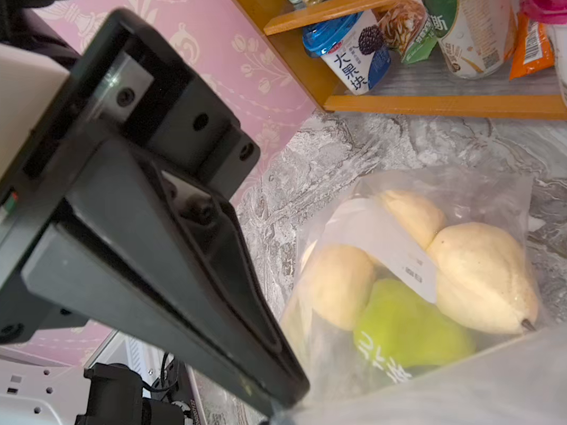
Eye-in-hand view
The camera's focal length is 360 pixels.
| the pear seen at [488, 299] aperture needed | 0.062 m |
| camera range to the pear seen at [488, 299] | 0.244 m |
